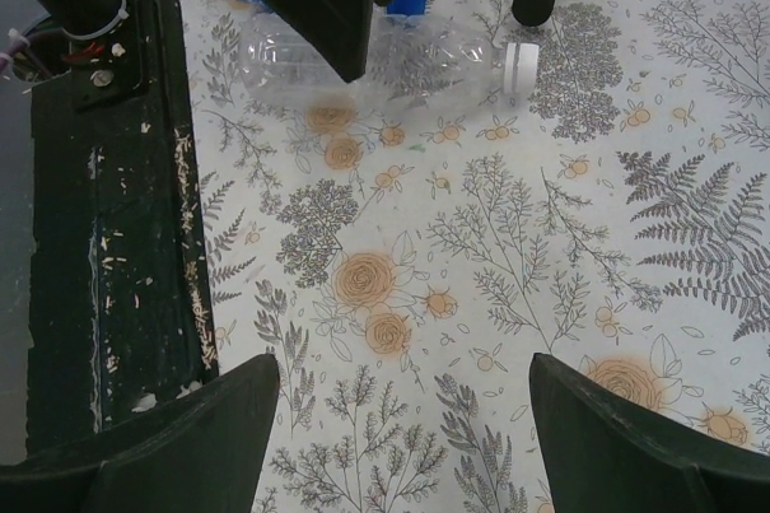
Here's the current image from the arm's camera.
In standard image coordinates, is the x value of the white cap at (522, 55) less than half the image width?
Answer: No.
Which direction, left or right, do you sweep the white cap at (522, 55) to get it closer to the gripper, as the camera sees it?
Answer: Left.
